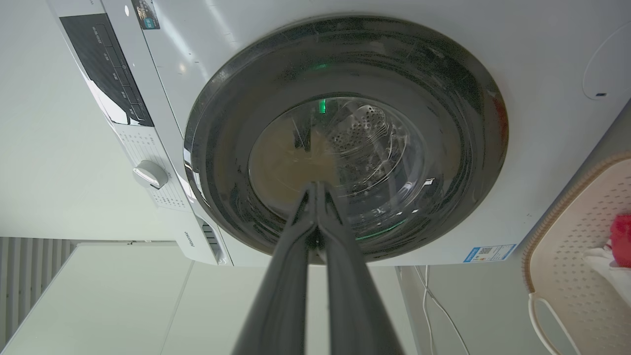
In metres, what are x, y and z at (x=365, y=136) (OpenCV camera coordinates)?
(0.088, -0.065, 0.413)

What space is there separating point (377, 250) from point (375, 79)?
37.6 cm

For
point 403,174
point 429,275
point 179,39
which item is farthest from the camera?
point 429,275

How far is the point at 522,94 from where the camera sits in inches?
13.83

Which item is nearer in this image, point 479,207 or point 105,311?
point 479,207

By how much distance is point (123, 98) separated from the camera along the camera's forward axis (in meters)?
0.387

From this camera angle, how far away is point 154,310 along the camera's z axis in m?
1.251

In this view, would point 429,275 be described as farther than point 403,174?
Yes

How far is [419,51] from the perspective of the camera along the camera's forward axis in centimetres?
27.0

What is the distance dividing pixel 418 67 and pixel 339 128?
15.3cm

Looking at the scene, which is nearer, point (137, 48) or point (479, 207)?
point (137, 48)

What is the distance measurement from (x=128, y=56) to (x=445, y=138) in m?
0.476

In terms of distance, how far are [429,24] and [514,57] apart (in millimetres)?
135

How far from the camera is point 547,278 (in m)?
0.417

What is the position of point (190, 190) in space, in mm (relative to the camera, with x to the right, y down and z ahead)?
(-244, 30, 480)

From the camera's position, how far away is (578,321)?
0.378m

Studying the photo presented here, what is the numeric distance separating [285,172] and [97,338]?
1471mm

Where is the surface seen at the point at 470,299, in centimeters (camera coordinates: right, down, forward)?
(53.4, 42.4, 80.4)

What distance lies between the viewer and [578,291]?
15.61 inches

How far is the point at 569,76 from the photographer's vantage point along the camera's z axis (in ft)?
1.098

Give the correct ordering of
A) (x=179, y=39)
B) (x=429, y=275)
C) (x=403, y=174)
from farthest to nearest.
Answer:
1. (x=429, y=275)
2. (x=403, y=174)
3. (x=179, y=39)

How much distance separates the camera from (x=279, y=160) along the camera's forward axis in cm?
43.8

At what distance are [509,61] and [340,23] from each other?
0.245m
